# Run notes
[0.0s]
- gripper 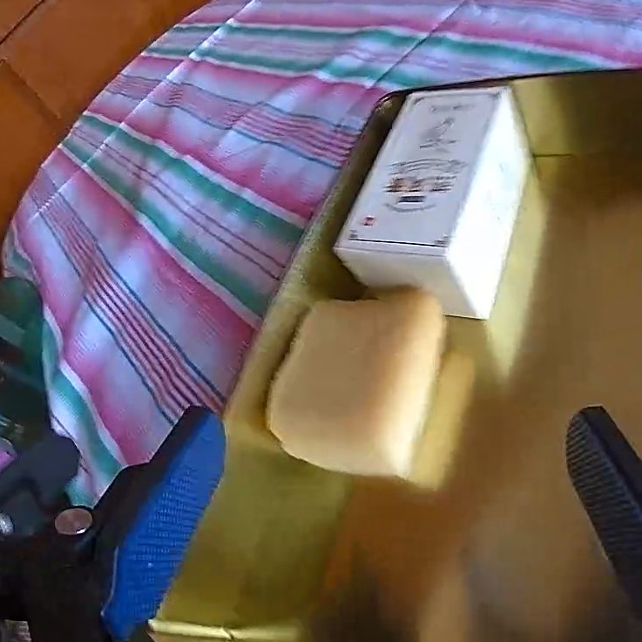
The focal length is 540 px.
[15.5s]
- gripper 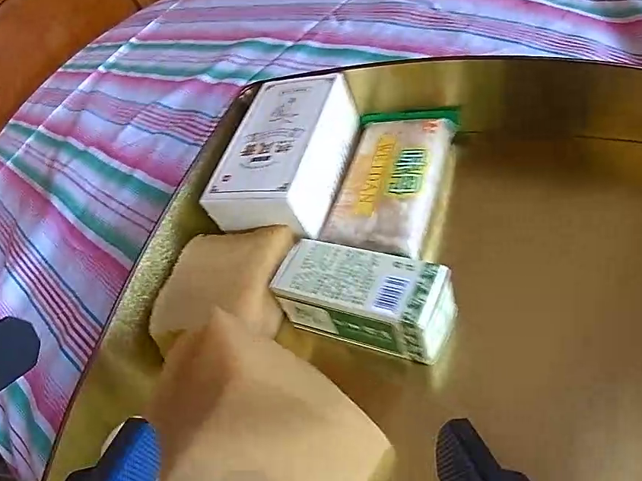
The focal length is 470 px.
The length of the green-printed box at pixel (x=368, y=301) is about 8 cm.
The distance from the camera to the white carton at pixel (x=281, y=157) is 22 cm.
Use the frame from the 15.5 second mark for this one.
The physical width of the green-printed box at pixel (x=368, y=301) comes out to 4 cm.
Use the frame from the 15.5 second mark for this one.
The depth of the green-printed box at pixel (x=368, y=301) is 18 cm.
